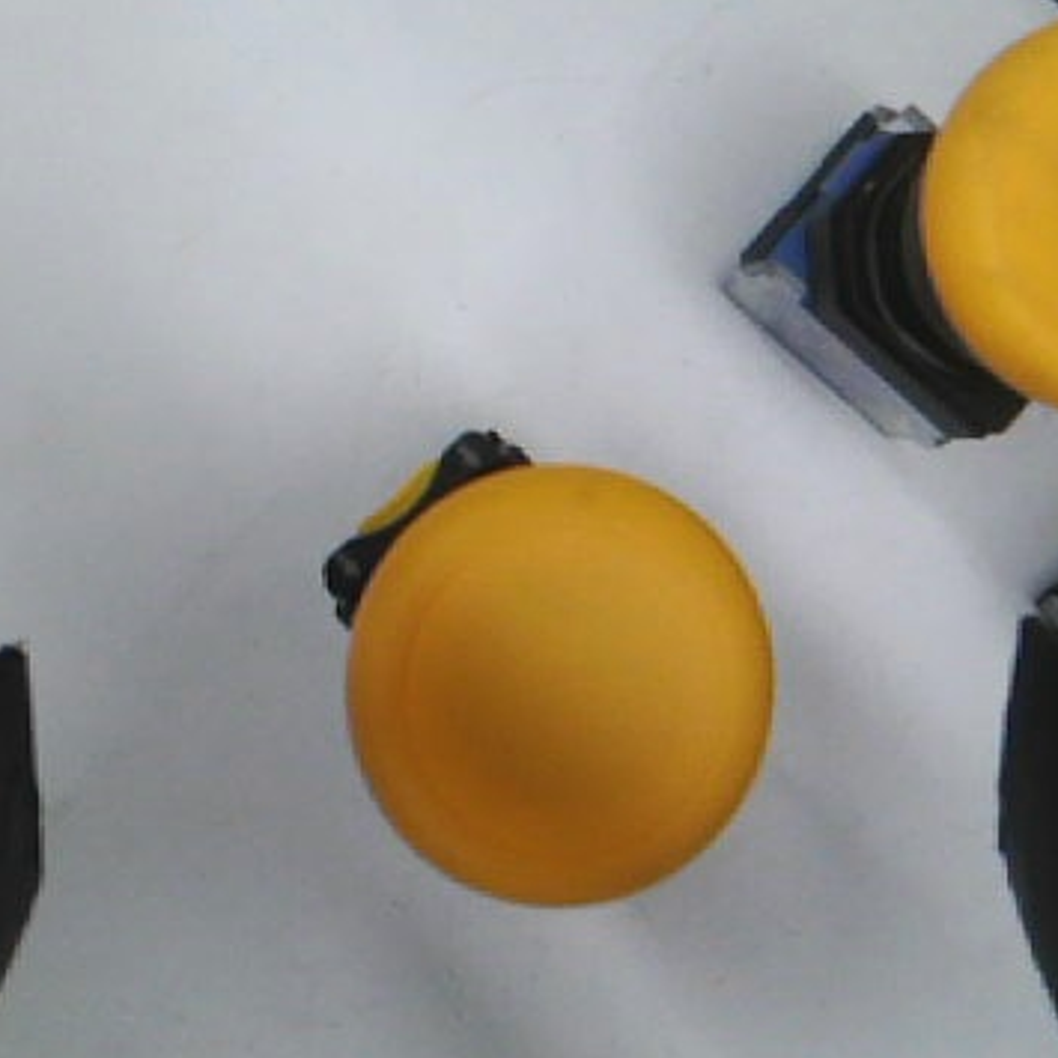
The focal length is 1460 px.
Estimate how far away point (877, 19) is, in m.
0.21
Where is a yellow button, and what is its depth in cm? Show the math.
Pixel: (558, 633)
Opposite edges: (558, 466), (558, 901)
Size in pixels = 901 − 466 = 435 px
Actual size ≈ 3.8 cm
Depth = focal length × actual size ÷ size in pixels = 1460 × 3.8 ÷ 435 = 12.8 cm
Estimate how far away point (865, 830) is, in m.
0.21
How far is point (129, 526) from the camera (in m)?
0.20
